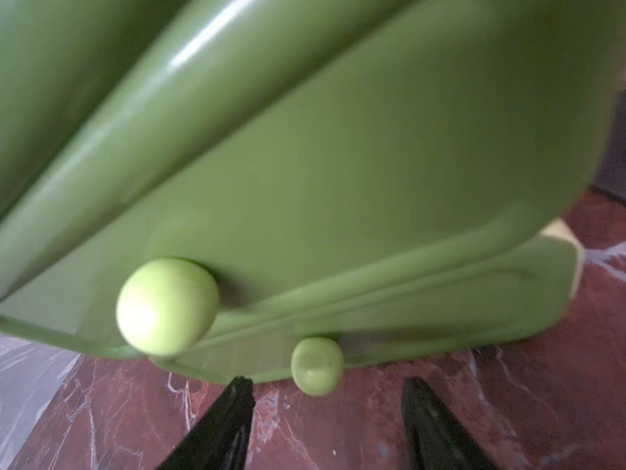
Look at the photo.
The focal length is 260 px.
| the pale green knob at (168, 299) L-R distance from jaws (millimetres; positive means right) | -38 |
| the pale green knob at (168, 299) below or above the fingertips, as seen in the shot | above |
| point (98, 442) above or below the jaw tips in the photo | below |
